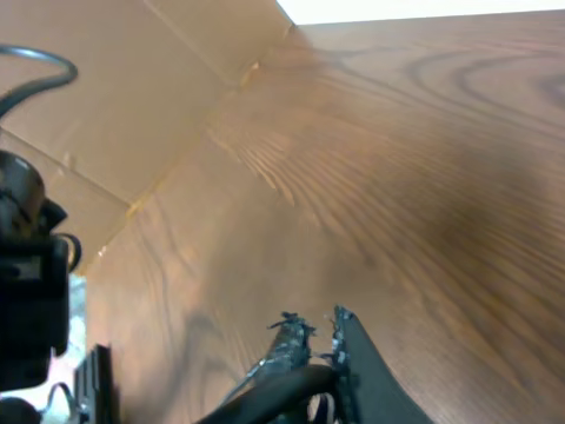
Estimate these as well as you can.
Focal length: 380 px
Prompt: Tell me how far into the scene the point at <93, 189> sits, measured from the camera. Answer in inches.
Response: 35.6 inches

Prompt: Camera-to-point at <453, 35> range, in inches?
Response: 19.4 inches

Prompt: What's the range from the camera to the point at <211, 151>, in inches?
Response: 33.1 inches

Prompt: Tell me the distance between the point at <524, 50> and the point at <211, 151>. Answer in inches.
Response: 24.1 inches

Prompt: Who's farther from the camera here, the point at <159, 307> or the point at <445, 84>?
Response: the point at <159, 307>

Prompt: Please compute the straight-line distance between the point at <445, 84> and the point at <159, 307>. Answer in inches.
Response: 20.8 inches

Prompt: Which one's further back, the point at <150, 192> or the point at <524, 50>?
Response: the point at <150, 192>

